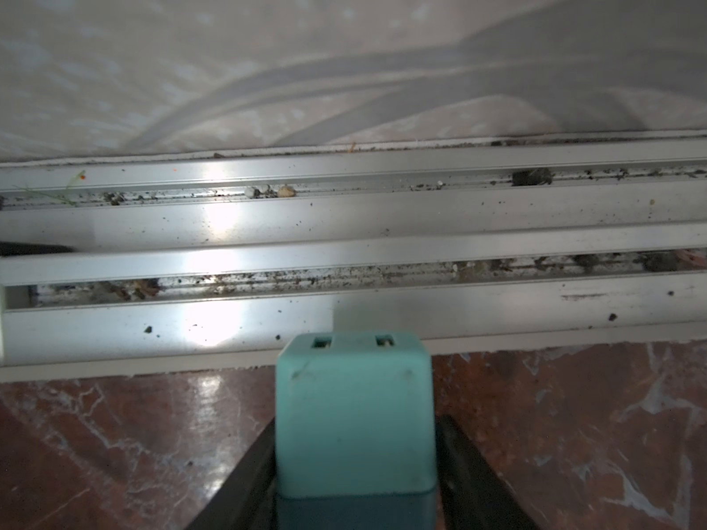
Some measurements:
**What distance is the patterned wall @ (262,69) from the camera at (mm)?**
92 millimeters.

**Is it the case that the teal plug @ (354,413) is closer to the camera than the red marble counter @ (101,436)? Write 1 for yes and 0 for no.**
1

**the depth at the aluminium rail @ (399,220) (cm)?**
14.2 centimeters.

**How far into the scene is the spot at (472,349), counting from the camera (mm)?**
100 millimeters.

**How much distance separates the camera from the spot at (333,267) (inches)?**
4.7 inches.

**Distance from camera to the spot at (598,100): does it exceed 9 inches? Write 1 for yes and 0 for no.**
0

